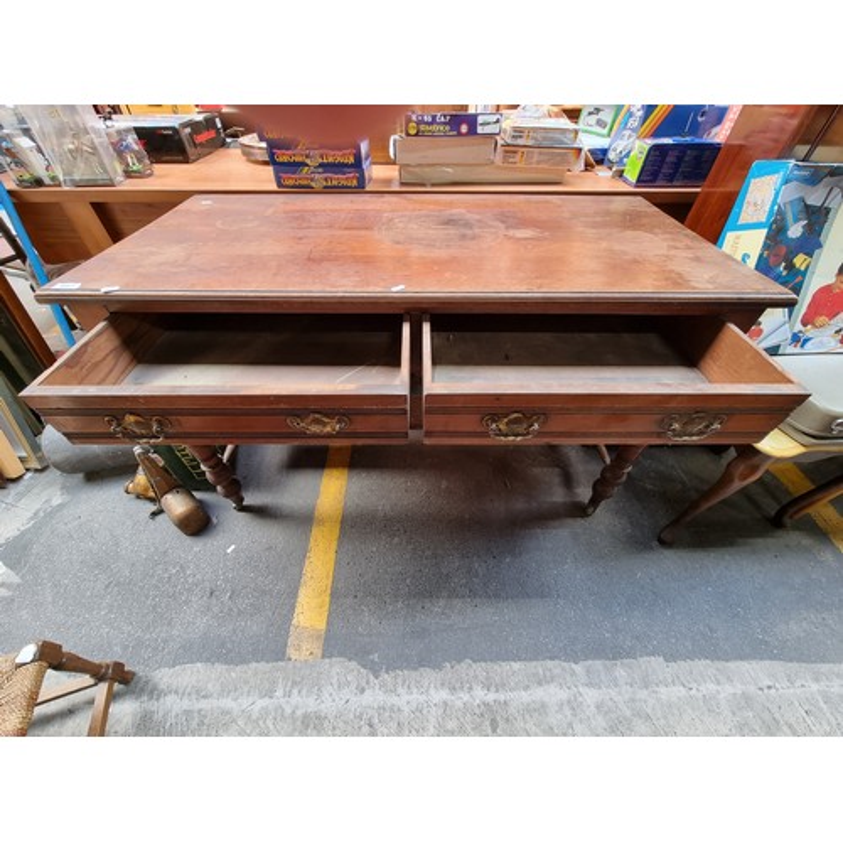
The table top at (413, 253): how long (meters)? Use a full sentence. The estimate for the length of the table top at (413, 253) is 1.201 meters.
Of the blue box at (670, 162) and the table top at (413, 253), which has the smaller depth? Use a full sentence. Comparing how far the blue box at (670, 162) and the table top at (413, 253) are from the camera, the nearer is the table top.
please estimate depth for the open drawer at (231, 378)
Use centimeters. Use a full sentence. The open drawer at (231, 378) has a depth from the camera of 77.3 centimeters.
